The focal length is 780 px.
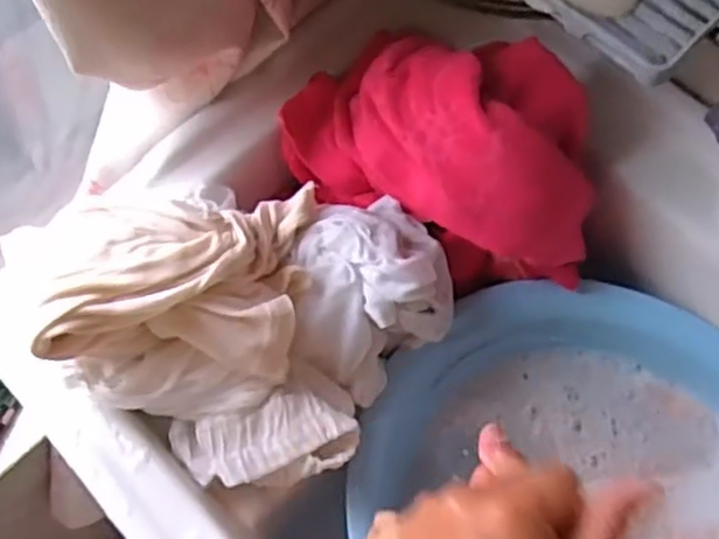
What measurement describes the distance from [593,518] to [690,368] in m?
0.345

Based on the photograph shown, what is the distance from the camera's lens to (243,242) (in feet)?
1.628

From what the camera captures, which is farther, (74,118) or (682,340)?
(74,118)

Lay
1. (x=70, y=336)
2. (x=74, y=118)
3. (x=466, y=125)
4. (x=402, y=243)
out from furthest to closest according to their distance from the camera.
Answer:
1. (x=74, y=118)
2. (x=402, y=243)
3. (x=466, y=125)
4. (x=70, y=336)

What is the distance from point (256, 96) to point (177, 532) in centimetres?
33.3

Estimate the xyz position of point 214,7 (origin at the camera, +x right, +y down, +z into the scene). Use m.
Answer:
(-0.096, -0.173, 0.514)

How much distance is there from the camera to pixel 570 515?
0.332 m

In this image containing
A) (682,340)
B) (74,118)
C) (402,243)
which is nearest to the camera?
(402,243)

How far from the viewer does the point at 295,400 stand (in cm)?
52.4

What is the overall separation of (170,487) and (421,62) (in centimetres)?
32.7

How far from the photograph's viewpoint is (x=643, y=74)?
47.5 centimetres

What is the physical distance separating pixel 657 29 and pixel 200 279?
324 mm

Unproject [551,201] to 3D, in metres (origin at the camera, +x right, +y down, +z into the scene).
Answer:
(0.133, -0.047, 0.544)

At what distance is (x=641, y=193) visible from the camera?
59.8 cm

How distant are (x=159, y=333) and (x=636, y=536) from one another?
0.392 m

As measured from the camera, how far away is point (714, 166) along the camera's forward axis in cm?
57.5

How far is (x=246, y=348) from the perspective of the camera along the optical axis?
1.615 ft

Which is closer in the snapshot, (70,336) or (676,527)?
(70,336)

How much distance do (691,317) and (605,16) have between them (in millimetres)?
260

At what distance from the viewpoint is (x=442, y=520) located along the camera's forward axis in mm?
339

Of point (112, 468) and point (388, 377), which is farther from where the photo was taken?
point (388, 377)

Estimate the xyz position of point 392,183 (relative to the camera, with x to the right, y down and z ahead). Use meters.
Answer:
(0.024, -0.061, 0.558)

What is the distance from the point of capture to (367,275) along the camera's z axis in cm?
52.5
